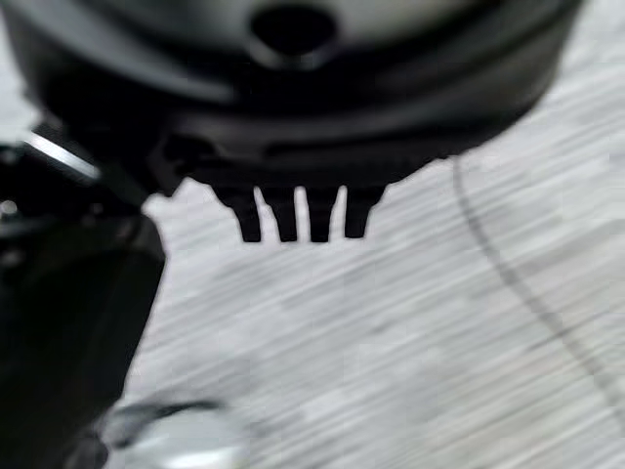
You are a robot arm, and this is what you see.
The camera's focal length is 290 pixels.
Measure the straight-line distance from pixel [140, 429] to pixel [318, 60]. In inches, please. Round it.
23 inches

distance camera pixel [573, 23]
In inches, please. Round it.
2 inches

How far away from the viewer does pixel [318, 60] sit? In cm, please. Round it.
5 centimeters

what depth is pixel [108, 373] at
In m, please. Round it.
0.07 meters

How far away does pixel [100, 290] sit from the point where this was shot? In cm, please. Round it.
6 centimeters

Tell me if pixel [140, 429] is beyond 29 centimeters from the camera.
yes

